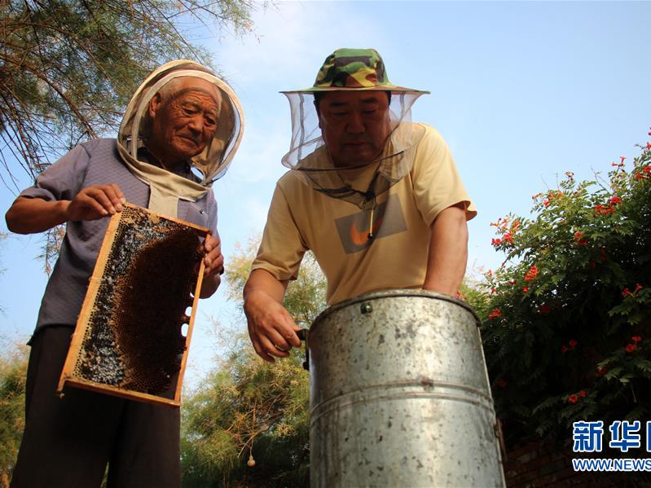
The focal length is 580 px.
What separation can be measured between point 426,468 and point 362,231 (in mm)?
1004

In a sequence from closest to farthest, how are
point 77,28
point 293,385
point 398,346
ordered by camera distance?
point 398,346 < point 77,28 < point 293,385

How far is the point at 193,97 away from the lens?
2472mm

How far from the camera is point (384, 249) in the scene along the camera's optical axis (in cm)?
208

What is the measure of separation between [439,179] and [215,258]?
89cm

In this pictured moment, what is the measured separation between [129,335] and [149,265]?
27 centimetres

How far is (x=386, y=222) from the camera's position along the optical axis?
211cm

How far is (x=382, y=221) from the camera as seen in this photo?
212 cm

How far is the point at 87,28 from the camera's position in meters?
4.09

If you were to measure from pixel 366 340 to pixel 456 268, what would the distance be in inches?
17.4

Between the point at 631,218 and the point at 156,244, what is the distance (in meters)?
4.17

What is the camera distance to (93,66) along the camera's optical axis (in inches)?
173

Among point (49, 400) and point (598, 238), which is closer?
point (49, 400)

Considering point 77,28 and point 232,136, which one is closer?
point 232,136

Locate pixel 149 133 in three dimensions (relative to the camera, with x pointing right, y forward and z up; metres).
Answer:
(-0.76, 2.52, 0.48)

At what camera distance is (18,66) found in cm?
410

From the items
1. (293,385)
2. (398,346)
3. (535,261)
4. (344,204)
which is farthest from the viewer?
(293,385)

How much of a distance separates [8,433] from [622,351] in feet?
33.2

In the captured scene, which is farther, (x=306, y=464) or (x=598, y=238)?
(x=306, y=464)

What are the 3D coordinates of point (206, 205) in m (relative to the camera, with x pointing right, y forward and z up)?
(-0.51, 2.48, 0.16)

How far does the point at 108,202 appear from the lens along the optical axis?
1.97 meters

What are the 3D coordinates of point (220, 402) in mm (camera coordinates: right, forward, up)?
(-1911, 10609, -2891)

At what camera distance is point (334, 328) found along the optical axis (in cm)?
160
